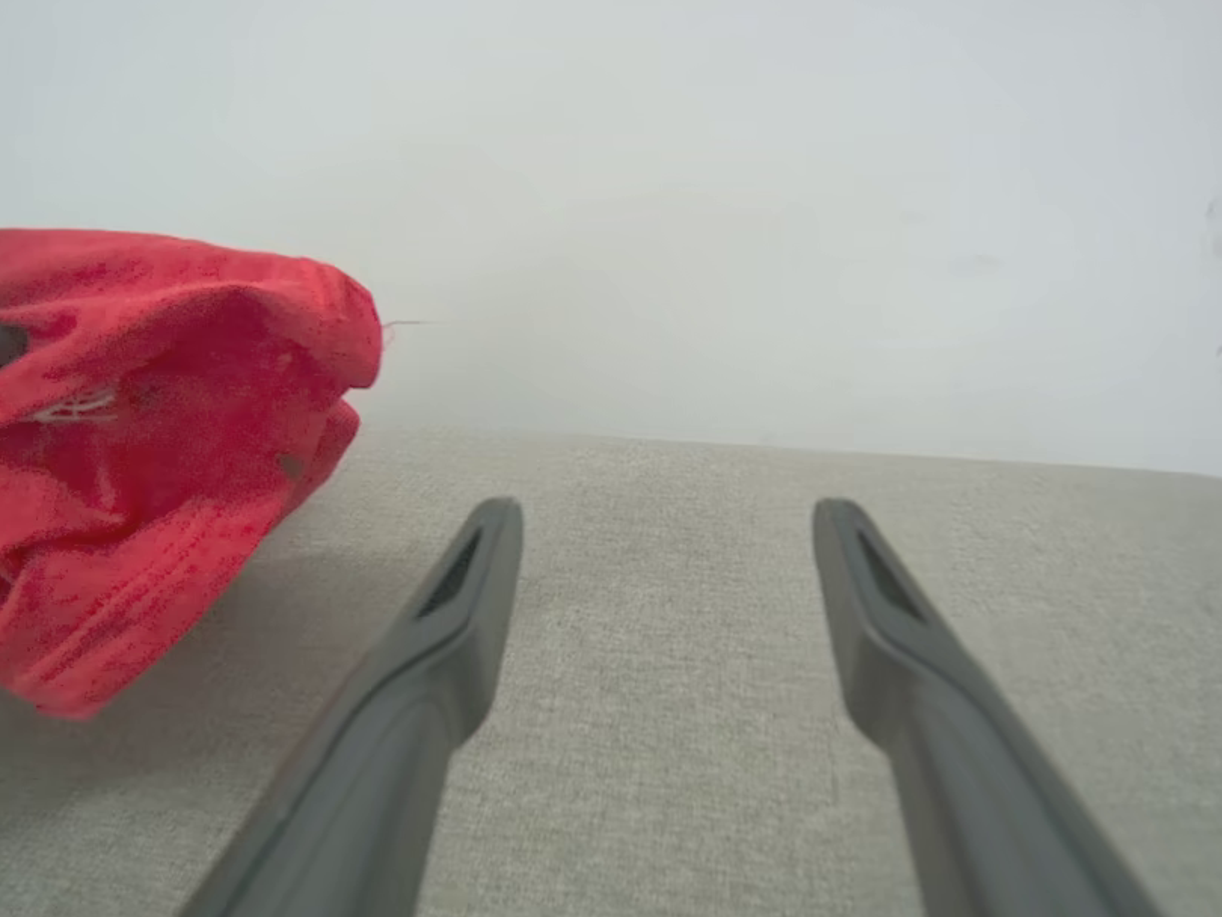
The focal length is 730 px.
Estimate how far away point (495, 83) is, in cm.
51.2
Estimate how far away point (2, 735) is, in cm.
22.3
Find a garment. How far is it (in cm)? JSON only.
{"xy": [20, 509], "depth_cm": 17.0}
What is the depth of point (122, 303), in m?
0.176
